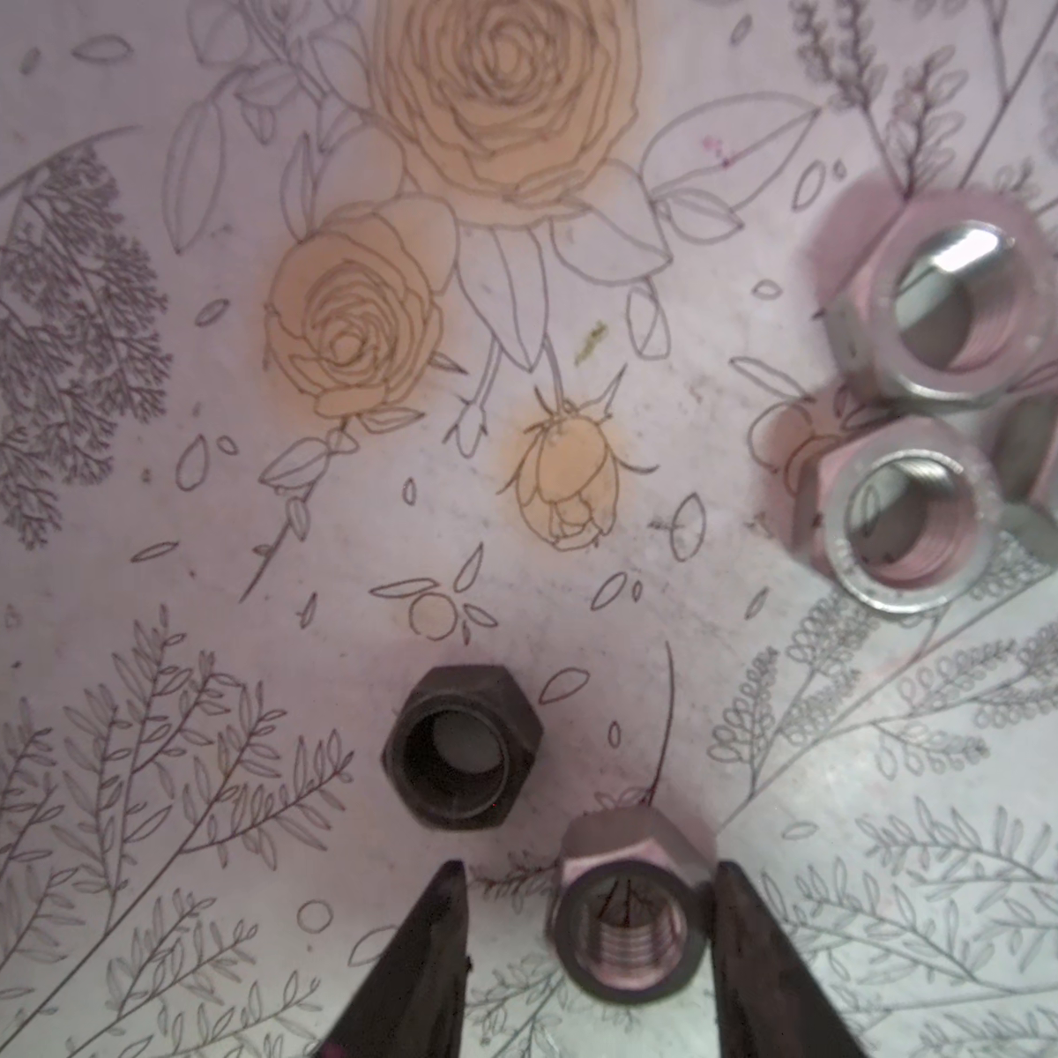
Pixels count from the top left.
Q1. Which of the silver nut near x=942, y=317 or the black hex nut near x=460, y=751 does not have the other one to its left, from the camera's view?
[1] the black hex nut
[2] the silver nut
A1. 1

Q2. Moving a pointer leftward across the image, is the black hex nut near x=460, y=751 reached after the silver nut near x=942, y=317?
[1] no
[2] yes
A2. 2

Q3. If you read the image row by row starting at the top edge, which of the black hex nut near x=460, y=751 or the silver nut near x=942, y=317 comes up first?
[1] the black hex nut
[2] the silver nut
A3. 2

